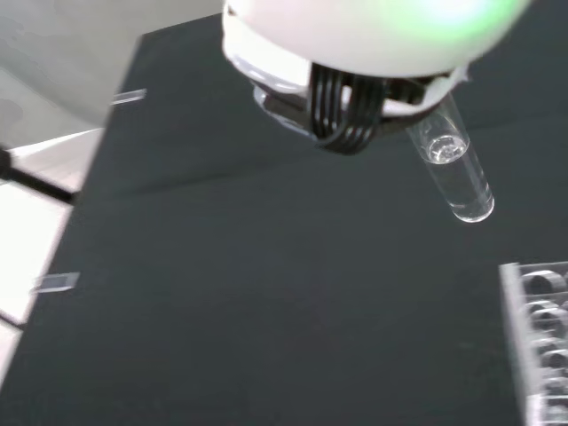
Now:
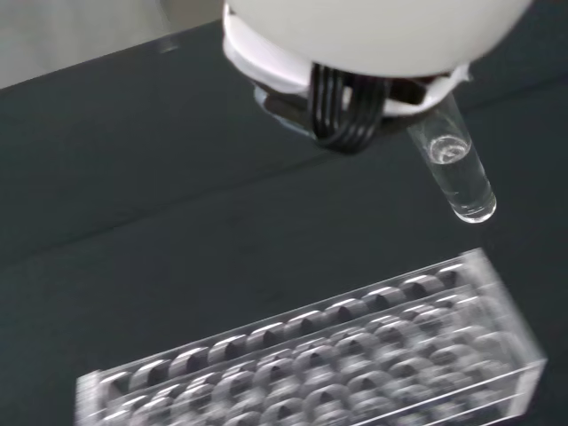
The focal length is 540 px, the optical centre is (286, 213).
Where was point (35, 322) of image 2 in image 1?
[399, 211]
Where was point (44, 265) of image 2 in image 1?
[403, 159]
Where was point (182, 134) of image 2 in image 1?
[550, 42]
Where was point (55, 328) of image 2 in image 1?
[422, 220]
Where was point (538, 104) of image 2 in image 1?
out of view
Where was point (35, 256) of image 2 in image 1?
[392, 149]
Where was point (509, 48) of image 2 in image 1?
out of view
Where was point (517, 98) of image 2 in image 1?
out of view
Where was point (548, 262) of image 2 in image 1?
out of view
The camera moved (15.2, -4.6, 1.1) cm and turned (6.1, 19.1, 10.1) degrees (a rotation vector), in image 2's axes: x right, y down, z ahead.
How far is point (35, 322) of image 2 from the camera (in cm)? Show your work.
Match in image 1: (399, 211)
Lens distortion: small
Corrected for the turn = (399, 211) rotated by (-6.1, -19.1, -10.1) degrees = (221, 265)
Shift in x = 221 - 35 = 186 px
Pixels from centre = 221 - 286 = -65 px
Depth = (focal length * move right - pixels from centre * move ahead) / shift = (540 * 15.2 - (-65) * 1.1) / 186 = (8208 - (-71.5)) / 186 = 8279.5 / 186 = 44.5 cm
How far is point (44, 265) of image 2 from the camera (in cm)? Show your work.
Match in image 1: (403, 159)
Lens distortion: small
Corrected for the turn = (403, 159) rotated by (-6.1, -19.1, -10.1) degrees = (215, 214)
Shift in x = 215 - 44 = 171 px
Pixels from centre = 215 - 286 = -71 px
Depth = (focal length * move right - pixels from centre * move ahead) / shift = (540 * 15.2 - (-71) * 1.1) / 171 = (8208 - (-78.1)) / 171 = 8286.1 / 171 = 48.5 cm
